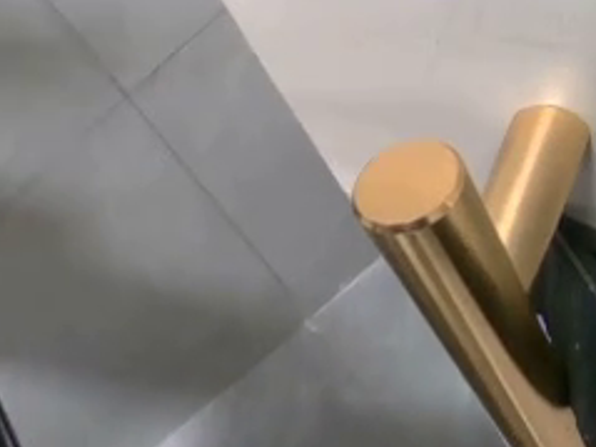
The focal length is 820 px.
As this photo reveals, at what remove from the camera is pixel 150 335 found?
841 mm

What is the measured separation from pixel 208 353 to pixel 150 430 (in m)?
0.13

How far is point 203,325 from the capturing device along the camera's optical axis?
86.3cm

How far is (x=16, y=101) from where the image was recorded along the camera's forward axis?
62.9 cm

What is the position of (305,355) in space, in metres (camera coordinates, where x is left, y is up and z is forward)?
(-0.006, -0.149, 0.939)

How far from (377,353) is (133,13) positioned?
0.46 metres

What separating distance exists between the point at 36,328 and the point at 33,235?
0.11m

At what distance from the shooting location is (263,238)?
2.698 ft

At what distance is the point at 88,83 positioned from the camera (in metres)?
0.65

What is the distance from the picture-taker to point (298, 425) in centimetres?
89.7

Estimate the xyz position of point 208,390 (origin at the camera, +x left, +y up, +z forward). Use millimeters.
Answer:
(103, -191, 930)

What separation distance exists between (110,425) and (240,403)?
15.2cm

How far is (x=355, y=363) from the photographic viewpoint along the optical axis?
35.64 inches

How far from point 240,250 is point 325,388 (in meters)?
0.19

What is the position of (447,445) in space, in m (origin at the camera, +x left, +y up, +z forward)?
(-0.138, -0.212, 0.813)

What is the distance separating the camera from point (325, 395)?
2.953 ft

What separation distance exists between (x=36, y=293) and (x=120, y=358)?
0.14m

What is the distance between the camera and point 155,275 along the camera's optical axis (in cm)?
79.5
